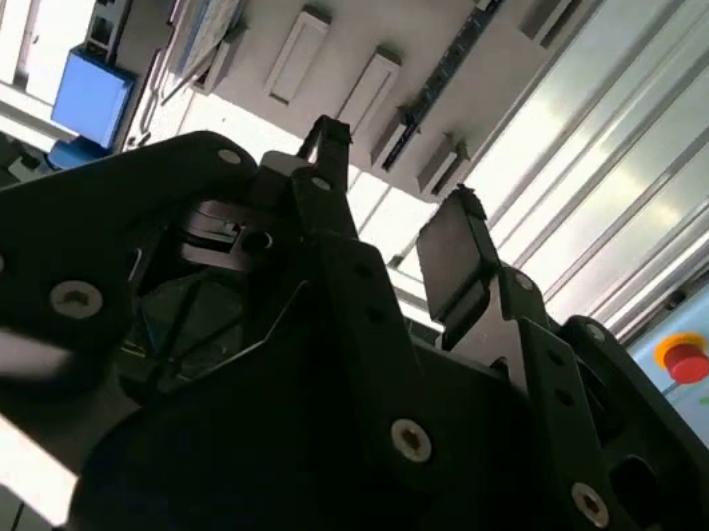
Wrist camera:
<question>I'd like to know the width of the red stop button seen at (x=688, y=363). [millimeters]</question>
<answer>Around 28 millimetres.</answer>
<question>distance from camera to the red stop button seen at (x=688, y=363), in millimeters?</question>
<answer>Around 373 millimetres.</answer>
